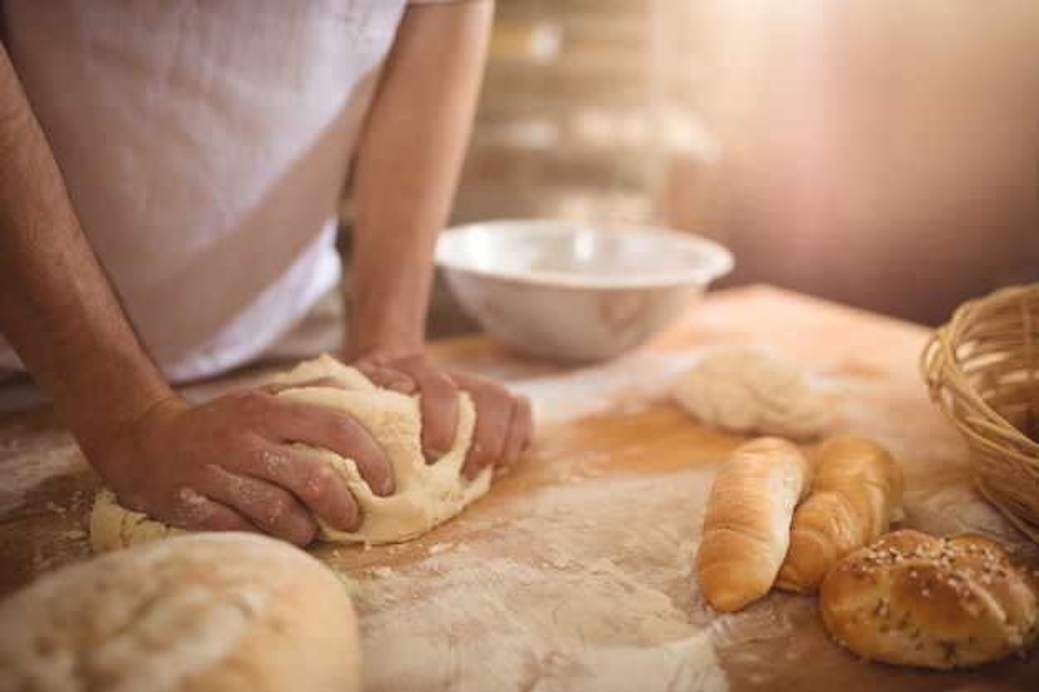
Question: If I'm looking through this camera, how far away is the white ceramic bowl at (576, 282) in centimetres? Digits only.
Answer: 97.0

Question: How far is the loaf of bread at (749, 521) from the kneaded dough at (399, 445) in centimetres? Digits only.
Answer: 24.3

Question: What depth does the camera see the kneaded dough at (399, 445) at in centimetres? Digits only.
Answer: 73.8

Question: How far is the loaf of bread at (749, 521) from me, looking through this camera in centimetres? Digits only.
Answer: 67.9

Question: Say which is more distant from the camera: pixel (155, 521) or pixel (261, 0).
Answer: pixel (261, 0)

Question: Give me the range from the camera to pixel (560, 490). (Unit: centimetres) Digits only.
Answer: 79.7

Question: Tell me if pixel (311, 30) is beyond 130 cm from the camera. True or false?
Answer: false

